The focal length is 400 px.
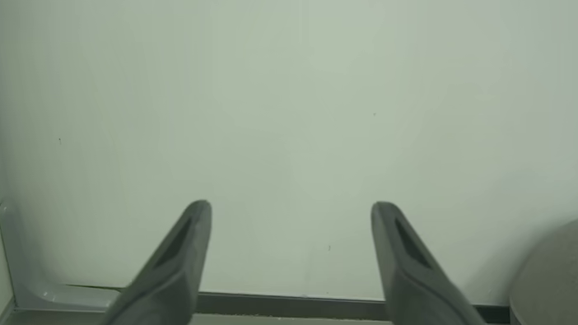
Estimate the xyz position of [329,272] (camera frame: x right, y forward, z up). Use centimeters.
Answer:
(8.1, 74.6, -21.3)

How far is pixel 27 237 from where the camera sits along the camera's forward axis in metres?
0.64

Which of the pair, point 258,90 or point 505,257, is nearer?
point 258,90

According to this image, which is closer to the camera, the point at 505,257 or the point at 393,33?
the point at 393,33

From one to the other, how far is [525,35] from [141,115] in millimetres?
573

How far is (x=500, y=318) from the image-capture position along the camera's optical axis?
2.610 feet

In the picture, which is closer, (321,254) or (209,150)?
(209,150)

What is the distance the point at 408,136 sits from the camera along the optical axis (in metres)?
0.64

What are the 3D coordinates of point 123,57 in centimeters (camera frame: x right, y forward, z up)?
(-22.2, 54.5, 14.1)

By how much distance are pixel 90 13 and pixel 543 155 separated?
2.403 feet

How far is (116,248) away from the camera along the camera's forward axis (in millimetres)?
674

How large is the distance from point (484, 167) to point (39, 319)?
814 mm

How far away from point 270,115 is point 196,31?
15.3 cm

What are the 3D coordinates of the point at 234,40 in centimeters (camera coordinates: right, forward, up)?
(-7.2, 55.1, 16.4)

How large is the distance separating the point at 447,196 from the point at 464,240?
11.7 cm

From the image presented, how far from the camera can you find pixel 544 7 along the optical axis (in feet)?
1.87

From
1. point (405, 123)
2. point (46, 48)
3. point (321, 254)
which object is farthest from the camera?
point (321, 254)

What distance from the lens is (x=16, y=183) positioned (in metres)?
0.60

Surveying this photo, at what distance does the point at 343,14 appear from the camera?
55.1cm

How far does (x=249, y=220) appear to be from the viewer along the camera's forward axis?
677 mm

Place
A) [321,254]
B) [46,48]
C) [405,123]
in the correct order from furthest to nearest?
[321,254]
[405,123]
[46,48]

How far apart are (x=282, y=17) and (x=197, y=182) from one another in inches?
10.98

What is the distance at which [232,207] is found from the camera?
2.172ft
